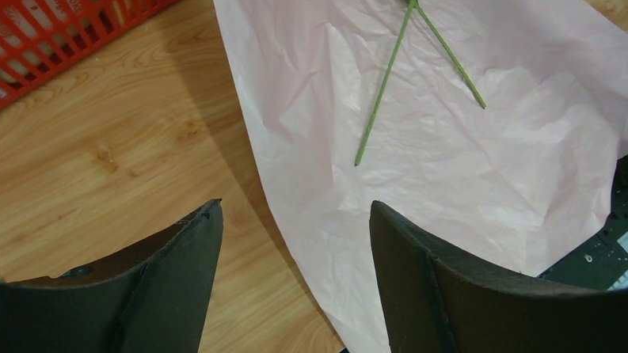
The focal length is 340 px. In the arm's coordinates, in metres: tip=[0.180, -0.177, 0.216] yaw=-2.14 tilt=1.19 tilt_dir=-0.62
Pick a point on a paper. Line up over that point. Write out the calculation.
Paper: pixel (496, 174)
Where the gripper would land: (270, 243)
Offset right in the picture ~ 0.265 m
Offset up in the picture ~ 0.084 m
Picture right, in the arm's axes = (cos(yaw), sin(yaw)) = (cos(-2.14), sin(-2.14)) = (-0.539, -0.842)
Picture up, in the arm's axes = (-sin(yaw), cos(yaw)) = (0.842, -0.539)
Move = offset right * picture right + offset up * picture up = 0.265 * (-0.539, -0.842) + 0.084 * (0.842, -0.539) = (-0.072, -0.268) m
Target = tip + move = (0.180, -0.177) + (-0.072, -0.268) = (0.108, -0.445) m
Distance to move = sqrt((-0.072)**2 + (-0.268)**2) = 0.278 m
Already lined up (within 0.02 m)? 0.278 >= 0.02, so no
